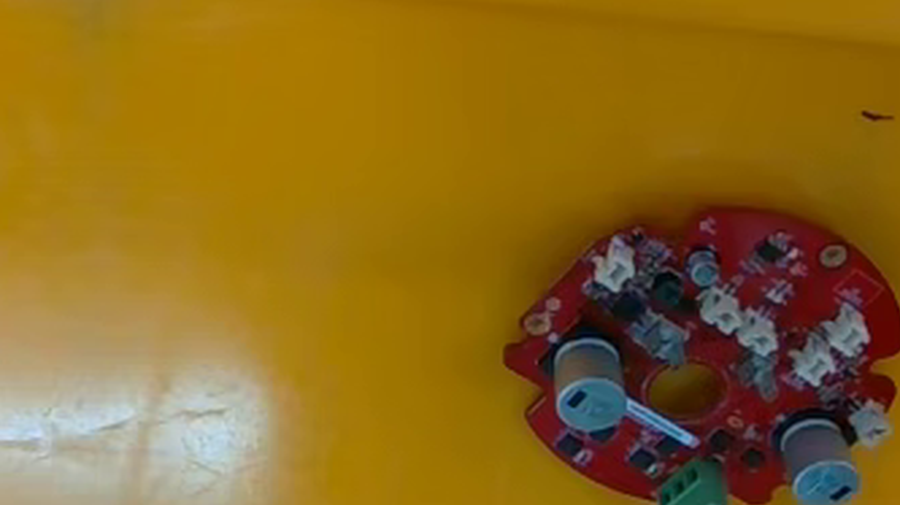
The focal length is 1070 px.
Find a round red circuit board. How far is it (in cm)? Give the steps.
Position in the image: (774, 320)
Endpoints: (512, 343), (874, 362)
Apparent size = √((874 − 512)² + (362 − 343)²) = 362 px
Physical size ≈ 8.7 cm
Depth = focal length × physical size / apparent size = 1070 × 8.7 / 362 = 25.7 cm
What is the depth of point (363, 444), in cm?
26.8
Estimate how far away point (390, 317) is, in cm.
25.5
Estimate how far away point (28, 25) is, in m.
0.223
